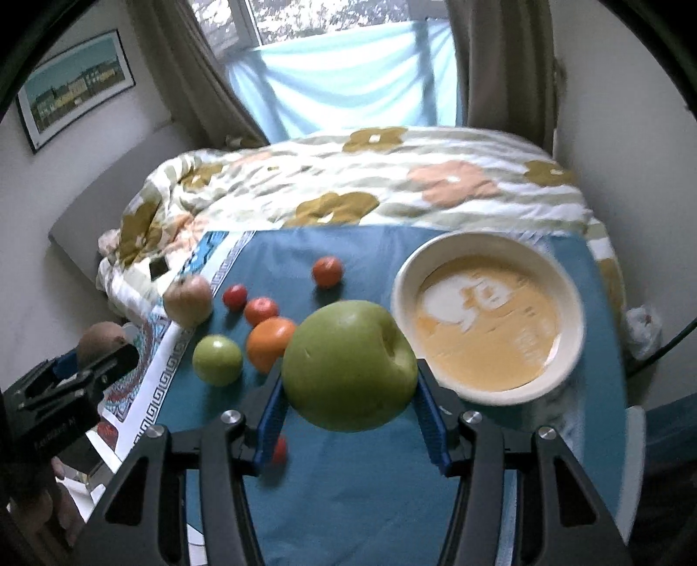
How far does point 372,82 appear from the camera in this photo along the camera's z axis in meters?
1.108

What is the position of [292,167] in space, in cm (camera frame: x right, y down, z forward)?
(-22.9, -52.4, 97.8)

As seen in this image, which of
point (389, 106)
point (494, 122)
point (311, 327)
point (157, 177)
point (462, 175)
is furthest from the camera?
point (389, 106)

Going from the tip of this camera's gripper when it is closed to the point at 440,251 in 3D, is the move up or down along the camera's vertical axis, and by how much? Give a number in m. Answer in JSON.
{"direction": "up", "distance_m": 0.087}

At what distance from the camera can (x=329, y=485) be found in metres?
0.183

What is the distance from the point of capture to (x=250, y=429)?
6.7cm

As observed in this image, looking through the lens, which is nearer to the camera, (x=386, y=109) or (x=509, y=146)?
(x=509, y=146)

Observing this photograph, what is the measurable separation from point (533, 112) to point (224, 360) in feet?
5.127

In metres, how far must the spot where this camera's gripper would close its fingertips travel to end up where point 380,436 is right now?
0.114

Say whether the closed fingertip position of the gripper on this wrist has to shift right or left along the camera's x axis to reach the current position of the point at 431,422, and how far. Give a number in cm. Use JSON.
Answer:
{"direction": "right", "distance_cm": 2.6}

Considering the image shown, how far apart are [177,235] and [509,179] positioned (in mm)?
1233

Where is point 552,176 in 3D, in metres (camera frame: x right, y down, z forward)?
(0.694, -0.412, 0.645)

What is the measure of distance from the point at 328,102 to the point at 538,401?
5.371 feet

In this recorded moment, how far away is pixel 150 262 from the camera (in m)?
0.814

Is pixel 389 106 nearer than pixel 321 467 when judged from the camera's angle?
No

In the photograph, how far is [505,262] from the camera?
276 millimetres

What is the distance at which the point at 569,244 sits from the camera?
0.272m

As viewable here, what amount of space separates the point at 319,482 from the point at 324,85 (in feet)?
5.475

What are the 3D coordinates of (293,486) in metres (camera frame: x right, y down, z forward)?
(-0.048, 0.165, 0.185)

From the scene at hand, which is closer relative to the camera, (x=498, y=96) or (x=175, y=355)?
(x=175, y=355)

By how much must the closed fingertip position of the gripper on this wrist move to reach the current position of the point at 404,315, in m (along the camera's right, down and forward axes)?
(0.049, -0.020, 0.110)

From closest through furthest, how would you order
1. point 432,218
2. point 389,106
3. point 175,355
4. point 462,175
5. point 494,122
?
1. point 175,355
2. point 432,218
3. point 462,175
4. point 494,122
5. point 389,106

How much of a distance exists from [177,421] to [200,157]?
1.489 meters

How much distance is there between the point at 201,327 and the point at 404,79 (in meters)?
1.500

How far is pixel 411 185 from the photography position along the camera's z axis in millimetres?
739

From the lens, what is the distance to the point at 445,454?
62 millimetres

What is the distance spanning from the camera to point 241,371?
10.57 inches
